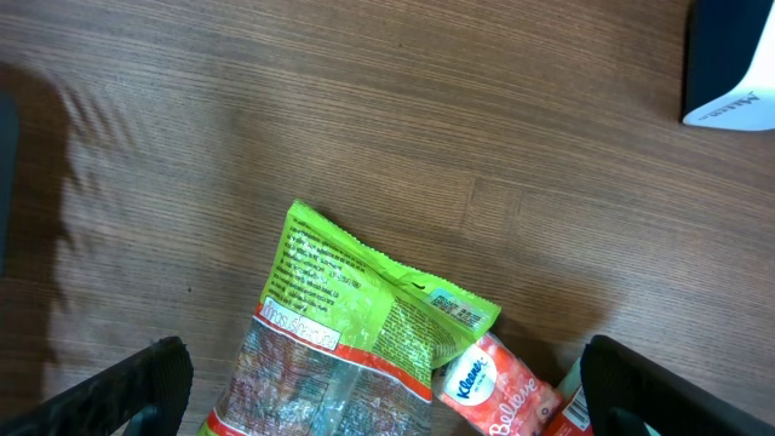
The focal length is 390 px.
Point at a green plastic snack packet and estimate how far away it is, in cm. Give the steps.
Location: (365, 321)
Opposite edges: (254, 320), (429, 413)
Size in pixels = √((429 − 254)² + (413 − 320)²) = 198 px
Real size ≈ 11.4 cm
Depth = focal length × real size / size in pixels = 390 × 11.4 / 198 = 22.5 cm
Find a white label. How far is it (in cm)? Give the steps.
Location: (294, 322)
Opposite edges: (264, 306), (337, 344)
Size in pixels = √((337 − 264)² + (344 − 306)²) = 82 px
Real size ≈ 4.8 cm
Depth = focal length × real size / size in pixels = 390 × 4.8 / 82 = 22.8 cm
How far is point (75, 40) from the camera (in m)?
0.240
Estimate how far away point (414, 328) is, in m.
0.219
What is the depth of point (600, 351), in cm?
8.8
